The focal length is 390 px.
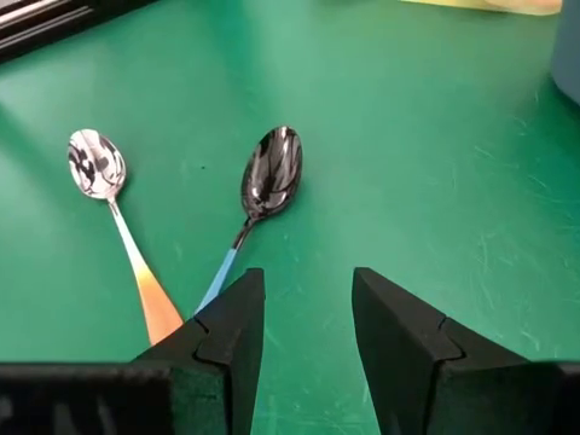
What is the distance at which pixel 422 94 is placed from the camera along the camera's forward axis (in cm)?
31.0

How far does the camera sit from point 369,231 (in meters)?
0.25

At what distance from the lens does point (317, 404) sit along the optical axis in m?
0.20

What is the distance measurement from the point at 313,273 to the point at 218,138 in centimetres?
14.7

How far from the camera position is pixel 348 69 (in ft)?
1.12

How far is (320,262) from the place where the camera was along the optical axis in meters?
0.25

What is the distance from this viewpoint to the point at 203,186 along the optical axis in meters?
0.29

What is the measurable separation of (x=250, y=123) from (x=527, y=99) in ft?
0.67

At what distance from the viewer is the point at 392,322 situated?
0.260 ft

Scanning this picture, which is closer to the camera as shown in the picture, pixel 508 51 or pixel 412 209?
pixel 412 209

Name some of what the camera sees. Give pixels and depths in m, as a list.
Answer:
- orange-handled spoon (123, 230): 0.278 m
- teal-handled spoon (259, 193): 0.256 m

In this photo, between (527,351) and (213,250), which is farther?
(213,250)

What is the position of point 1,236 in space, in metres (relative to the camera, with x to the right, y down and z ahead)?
(-0.237, 0.015, 0.305)

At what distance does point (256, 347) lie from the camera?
9.1cm

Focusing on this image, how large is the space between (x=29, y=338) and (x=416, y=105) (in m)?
0.32

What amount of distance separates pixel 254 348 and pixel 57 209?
11.46 inches

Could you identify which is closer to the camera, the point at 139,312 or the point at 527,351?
the point at 527,351

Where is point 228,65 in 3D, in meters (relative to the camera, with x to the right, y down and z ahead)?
(-0.059, -0.145, 0.374)
